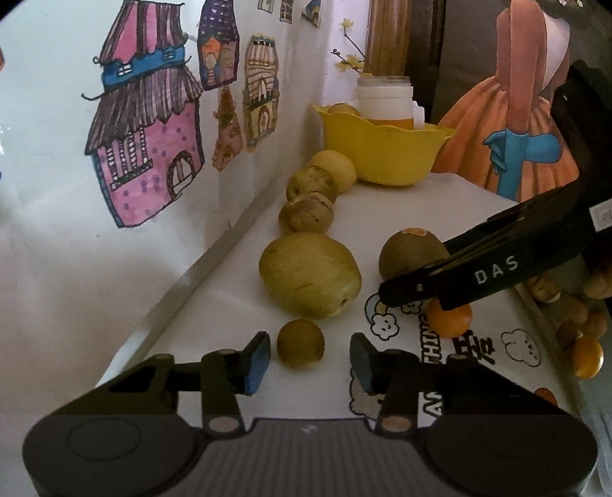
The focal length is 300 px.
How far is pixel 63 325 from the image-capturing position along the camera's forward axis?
81 millimetres

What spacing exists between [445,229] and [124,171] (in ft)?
1.074

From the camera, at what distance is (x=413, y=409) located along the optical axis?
0.202ft

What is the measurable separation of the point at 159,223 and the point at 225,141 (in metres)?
0.080

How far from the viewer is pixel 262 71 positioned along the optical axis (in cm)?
22.3

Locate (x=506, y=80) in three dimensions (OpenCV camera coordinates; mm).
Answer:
(513, -449, 534)

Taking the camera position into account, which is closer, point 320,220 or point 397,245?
point 397,245

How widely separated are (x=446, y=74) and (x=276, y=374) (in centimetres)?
76.4

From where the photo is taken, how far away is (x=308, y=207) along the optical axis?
0.250 metres

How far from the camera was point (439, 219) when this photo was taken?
0.344 m

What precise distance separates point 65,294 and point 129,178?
59 mm

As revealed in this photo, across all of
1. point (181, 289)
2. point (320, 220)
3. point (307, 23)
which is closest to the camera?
point (181, 289)

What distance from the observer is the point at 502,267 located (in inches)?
4.22

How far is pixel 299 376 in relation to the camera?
0.500 feet

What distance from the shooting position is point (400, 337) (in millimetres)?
183

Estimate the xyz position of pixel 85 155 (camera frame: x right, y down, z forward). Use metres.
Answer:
(-0.087, -0.038, 0.087)

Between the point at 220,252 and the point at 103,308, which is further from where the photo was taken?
the point at 220,252

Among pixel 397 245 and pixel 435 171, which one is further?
pixel 435 171

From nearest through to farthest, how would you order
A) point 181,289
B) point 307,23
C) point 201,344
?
1. point 201,344
2. point 181,289
3. point 307,23

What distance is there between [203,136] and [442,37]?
715mm

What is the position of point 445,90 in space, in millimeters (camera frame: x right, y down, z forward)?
(349, -407, 608)

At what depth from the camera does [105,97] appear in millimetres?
87

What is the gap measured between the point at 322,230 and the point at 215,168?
11.0 centimetres
